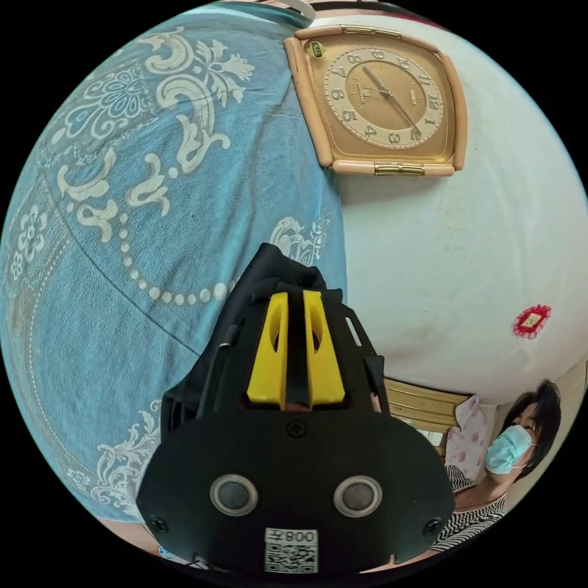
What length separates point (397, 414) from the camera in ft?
4.555

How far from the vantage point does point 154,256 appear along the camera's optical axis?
0.408ft

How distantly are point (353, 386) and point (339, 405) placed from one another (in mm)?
10

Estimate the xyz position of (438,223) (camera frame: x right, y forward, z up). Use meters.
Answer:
(0.449, 0.393, 0.235)

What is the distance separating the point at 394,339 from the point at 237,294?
3.809ft

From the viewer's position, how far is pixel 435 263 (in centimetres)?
50.1

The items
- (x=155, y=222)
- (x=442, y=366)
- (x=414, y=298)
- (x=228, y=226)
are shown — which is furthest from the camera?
(x=442, y=366)

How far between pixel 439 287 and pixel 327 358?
768mm

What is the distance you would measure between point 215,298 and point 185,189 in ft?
0.429

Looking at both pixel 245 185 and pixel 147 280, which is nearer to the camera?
pixel 147 280

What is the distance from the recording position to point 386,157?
275 millimetres

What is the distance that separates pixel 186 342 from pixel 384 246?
649mm

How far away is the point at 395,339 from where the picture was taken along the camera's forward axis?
102.8 cm

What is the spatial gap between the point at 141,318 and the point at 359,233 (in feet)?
2.113

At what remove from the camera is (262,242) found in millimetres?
251

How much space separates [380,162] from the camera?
11.07 inches

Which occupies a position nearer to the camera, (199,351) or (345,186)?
(199,351)

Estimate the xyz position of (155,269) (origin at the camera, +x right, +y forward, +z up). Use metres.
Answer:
(-0.132, 0.129, 0.027)

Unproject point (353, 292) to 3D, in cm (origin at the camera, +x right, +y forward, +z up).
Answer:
(29.8, 84.9, 3.0)

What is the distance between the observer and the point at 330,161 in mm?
302

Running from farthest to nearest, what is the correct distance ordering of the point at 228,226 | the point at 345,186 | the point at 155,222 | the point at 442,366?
the point at 442,366 → the point at 345,186 → the point at 228,226 → the point at 155,222

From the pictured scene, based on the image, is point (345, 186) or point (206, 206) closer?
point (206, 206)

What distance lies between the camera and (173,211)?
0.421ft
